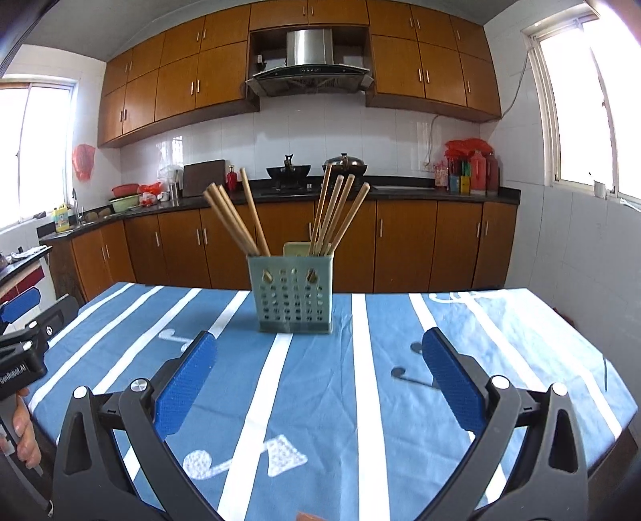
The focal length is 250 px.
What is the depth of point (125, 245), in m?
1.538
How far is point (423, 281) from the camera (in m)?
1.643
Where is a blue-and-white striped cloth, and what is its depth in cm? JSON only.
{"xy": [295, 424], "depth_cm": 24.0}
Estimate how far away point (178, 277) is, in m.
1.644
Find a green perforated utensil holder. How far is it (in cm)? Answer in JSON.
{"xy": [290, 288], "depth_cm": 38.4}
